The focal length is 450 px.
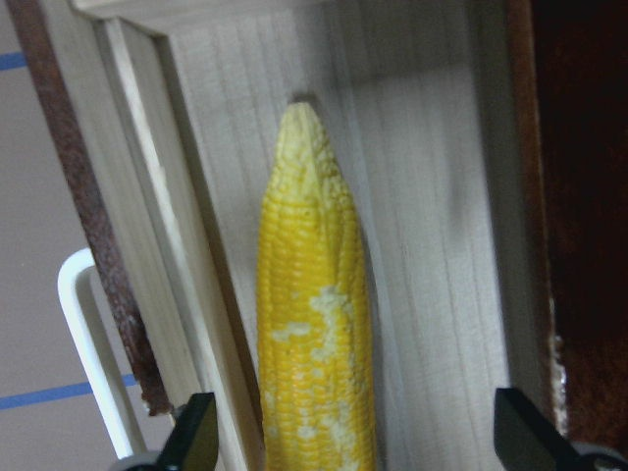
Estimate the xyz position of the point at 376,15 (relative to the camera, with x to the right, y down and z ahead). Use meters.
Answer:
(0.025, -0.094, 0.192)

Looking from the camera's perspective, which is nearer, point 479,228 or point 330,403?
point 330,403

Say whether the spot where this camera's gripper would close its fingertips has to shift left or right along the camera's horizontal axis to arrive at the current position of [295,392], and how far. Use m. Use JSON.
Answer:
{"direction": "left", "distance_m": 0.021}

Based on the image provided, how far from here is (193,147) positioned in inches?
7.88

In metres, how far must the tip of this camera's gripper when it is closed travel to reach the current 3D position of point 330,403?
0.028

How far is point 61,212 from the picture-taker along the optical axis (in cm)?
32.3

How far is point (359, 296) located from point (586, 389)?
8.4 centimetres

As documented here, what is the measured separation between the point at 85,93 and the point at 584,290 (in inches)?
6.25

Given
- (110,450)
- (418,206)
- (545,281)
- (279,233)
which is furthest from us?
(110,450)

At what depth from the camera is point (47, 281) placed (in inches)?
13.14

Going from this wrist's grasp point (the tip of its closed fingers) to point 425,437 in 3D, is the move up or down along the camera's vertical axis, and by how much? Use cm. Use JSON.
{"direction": "down", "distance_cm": 4.8}

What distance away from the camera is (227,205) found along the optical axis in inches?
8.18

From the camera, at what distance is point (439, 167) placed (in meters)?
0.207

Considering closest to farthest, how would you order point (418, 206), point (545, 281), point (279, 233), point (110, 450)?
point (545, 281), point (279, 233), point (418, 206), point (110, 450)

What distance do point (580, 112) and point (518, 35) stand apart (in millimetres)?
26

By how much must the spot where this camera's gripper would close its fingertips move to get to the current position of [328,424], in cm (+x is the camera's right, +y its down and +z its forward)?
(-0.8, 1.9, 2.6)

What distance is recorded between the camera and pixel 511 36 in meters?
0.122

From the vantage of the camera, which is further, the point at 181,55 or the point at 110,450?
the point at 110,450

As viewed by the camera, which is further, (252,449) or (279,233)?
(252,449)

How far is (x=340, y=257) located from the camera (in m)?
0.181

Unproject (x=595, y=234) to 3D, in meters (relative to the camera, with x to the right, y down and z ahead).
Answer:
(0.079, -0.001, 0.129)

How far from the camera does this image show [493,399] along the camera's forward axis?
23.5 centimetres

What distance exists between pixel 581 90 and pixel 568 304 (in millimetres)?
61

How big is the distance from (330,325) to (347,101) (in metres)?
0.096

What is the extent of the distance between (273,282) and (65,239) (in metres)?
0.221

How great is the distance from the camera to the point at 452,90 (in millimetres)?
200

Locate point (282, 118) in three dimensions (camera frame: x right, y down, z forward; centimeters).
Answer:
(-1.5, -5.2, 19.9)
